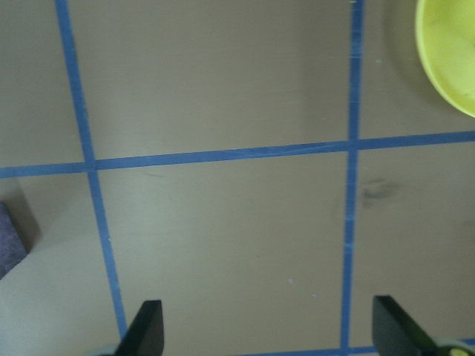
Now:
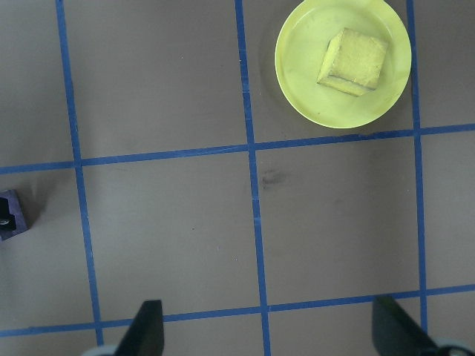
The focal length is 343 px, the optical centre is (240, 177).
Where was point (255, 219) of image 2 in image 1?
[346, 245]
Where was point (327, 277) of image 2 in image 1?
[434, 317]
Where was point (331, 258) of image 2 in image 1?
[444, 295]
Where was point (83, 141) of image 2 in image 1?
[96, 132]
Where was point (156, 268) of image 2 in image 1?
[206, 304]
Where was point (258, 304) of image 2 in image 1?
[337, 346]
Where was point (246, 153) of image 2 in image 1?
[344, 154]
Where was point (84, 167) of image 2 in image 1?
[100, 172]
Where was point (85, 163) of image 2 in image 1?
[102, 166]
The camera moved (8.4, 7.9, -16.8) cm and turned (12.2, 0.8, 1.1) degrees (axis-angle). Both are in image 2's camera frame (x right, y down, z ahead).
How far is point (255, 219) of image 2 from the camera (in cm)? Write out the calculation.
Same point in image 1: (346, 245)
Lens distortion: small
With the camera's turn undone = (346, 245) rotated by (-12.2, -0.8, -1.1) degrees = (350, 323)
Disparity in y = 323 - 219 = 104 px
Pixels from centre = 323 - 177 = 146 px
Depth = (focal length × move down - pixels from centre × move ahead) / disparity = (343 × 7.9 - 146 × (-16.8)) / 104 = (2709.7 - (-2452.8)) / 104 = 5162.5 / 104 = 49.6 cm
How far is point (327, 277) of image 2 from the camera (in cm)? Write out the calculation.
Same point in image 1: (434, 317)
Lens distortion: small
With the camera's turn undone = (434, 317) rotated by (-12.2, -0.8, -1.1) degrees = (454, 406)
Disparity in y = 406 - 277 = 129 px
Pixels from centre = 406 - 177 = 229 px
Depth = (focal length × move down - pixels from centre × move ahead) / disparity = (343 × 7.9 - 229 × (-16.8)) / 129 = (2709.7 - (-3847.2)) / 129 = 6556.9 / 129 = 50.8 cm
